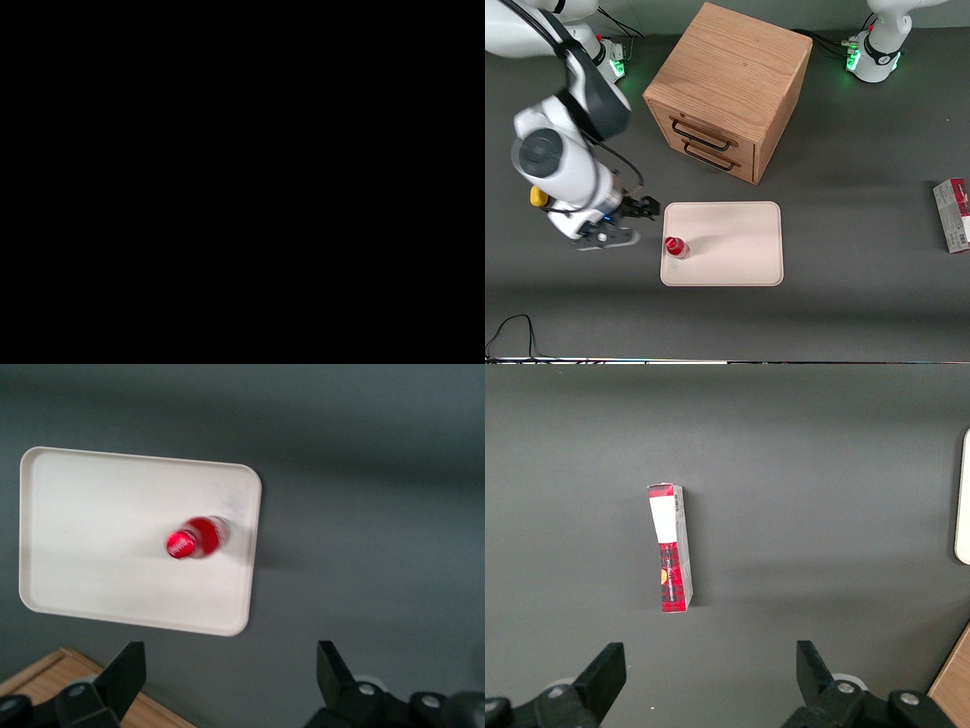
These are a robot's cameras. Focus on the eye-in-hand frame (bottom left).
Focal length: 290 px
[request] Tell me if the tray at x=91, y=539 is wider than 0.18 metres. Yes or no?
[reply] yes
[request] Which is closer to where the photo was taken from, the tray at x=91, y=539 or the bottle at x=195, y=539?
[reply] the bottle
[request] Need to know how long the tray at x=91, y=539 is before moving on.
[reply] 0.381 metres
